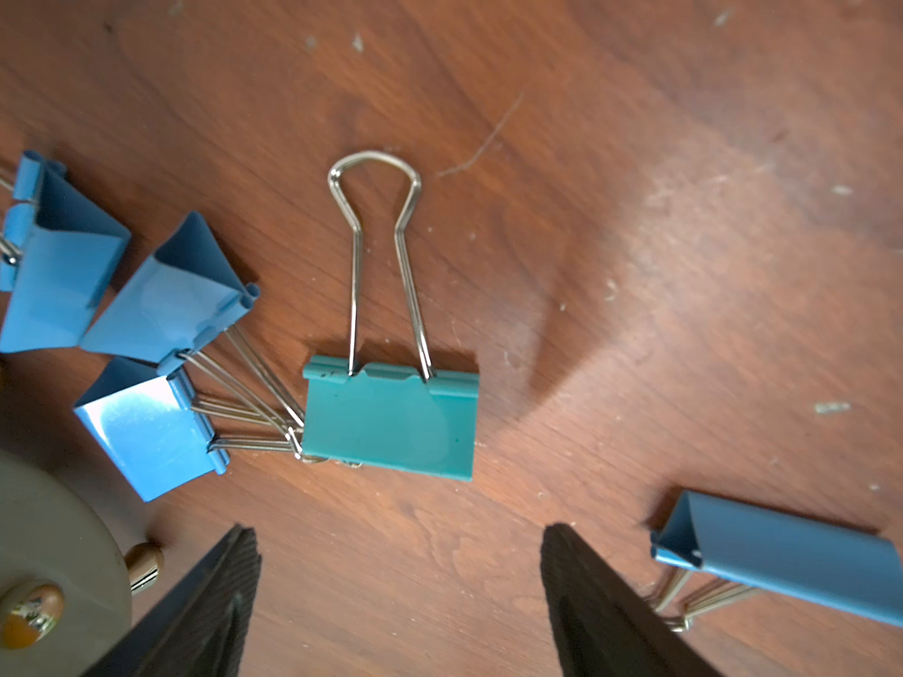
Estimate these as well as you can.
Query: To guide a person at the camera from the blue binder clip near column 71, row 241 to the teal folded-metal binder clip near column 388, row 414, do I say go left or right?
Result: right
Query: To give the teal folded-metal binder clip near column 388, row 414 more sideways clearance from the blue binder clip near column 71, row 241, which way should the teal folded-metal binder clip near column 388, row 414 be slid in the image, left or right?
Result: right
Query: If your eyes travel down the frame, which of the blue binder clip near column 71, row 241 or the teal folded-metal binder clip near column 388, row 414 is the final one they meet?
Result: the teal folded-metal binder clip
